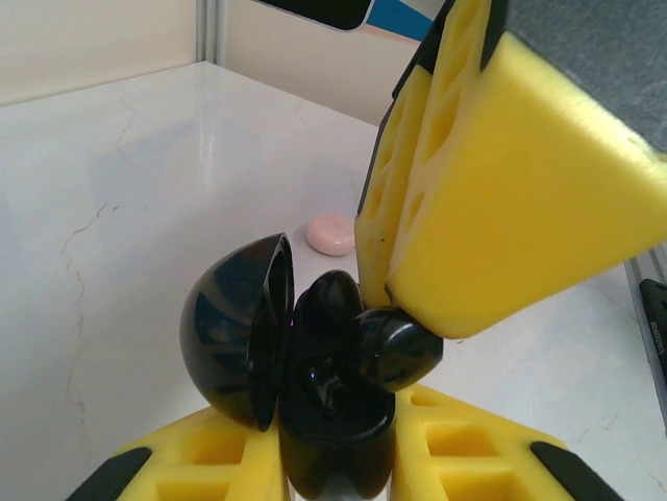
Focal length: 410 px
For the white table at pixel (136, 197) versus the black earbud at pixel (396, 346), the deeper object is the white table.
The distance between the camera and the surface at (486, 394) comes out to 29.3 centimeters.
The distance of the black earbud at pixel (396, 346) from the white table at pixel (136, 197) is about 38.0 centimeters.
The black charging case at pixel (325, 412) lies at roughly 6.6 centimeters from the camera.
